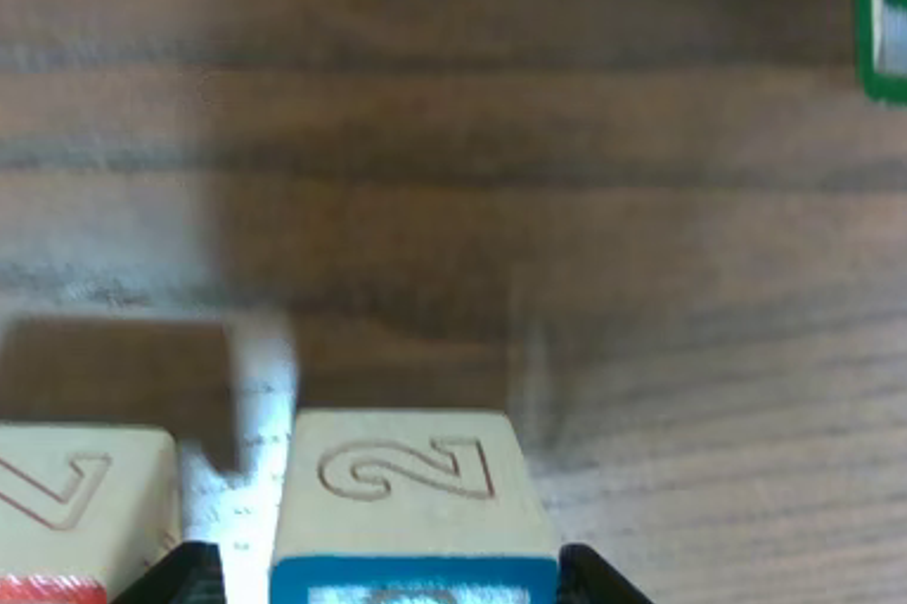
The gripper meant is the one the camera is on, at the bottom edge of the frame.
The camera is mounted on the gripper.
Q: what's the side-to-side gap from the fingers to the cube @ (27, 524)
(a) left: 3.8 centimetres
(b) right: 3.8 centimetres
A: (a)
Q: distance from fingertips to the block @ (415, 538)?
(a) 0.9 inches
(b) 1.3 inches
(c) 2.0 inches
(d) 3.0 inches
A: (a)
